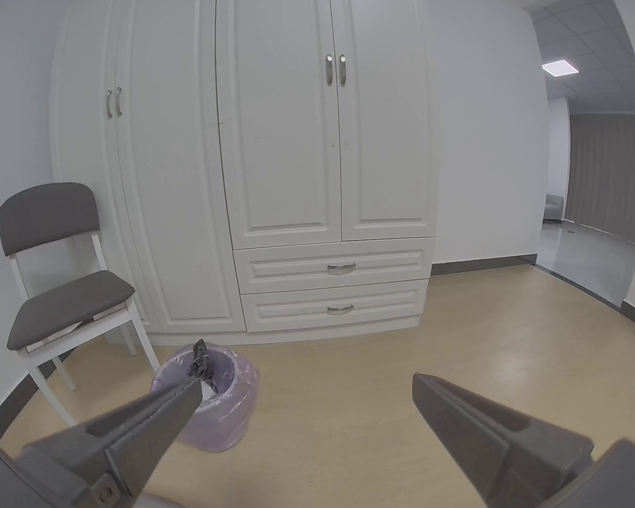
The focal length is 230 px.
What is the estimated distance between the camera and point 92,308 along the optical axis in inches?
16.19

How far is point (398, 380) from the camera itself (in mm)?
743

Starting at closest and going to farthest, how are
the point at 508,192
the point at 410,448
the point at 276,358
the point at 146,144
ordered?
the point at 410,448 → the point at 146,144 → the point at 276,358 → the point at 508,192

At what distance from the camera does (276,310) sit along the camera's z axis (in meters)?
0.90

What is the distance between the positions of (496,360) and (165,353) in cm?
144.3

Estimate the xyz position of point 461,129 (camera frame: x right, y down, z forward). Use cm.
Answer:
(95.8, -82.4, 128.7)

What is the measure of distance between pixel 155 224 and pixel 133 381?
2.098 ft

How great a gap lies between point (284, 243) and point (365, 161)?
40.5 centimetres

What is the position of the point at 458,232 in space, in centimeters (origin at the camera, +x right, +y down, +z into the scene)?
(101.2, -16.1, 151.4)

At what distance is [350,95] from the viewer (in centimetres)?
68.8

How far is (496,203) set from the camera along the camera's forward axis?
58.58 inches

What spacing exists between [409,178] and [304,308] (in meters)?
0.64

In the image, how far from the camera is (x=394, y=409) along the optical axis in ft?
2.05

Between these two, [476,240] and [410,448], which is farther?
[476,240]

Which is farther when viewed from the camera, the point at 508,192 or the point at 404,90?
the point at 508,192

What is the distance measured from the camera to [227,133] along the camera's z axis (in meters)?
0.67

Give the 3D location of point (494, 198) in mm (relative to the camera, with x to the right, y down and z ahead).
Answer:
(1328, -426, 1472)

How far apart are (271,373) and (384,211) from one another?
2.426 feet

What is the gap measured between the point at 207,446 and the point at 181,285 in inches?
23.38

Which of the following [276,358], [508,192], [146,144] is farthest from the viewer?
[508,192]

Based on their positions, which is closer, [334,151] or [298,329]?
[334,151]

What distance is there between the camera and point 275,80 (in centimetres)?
64.1

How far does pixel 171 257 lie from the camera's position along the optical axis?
2.536 ft
